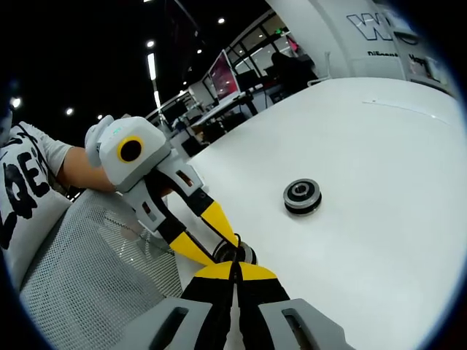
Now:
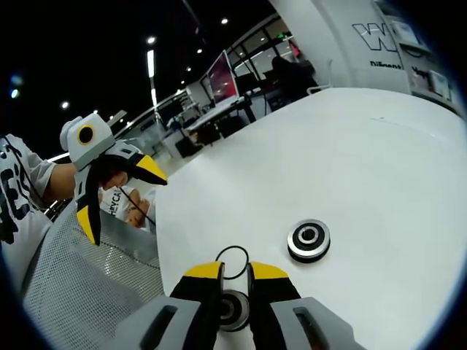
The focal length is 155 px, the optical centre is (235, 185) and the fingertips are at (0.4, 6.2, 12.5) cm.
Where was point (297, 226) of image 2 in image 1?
[291, 184]
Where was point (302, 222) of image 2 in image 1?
[295, 181]
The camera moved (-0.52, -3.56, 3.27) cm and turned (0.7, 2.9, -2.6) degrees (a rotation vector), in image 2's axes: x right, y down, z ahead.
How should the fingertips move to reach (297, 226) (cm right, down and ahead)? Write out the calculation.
In image 1: (291, 184)
Lens distortion: too large to triangulate
Depth by eye ≈ 13.8 cm
Right of the camera ≈ 6.0 cm
Down from the camera ≈ 4.0 cm
From the fingertips = (right, down, depth) − fingertips = (6.0, 4.0, 13.8) − (0.4, 6.2, 12.5) = (5.6, -2.2, 1.3) cm
Is that point where the fingertips would close? no
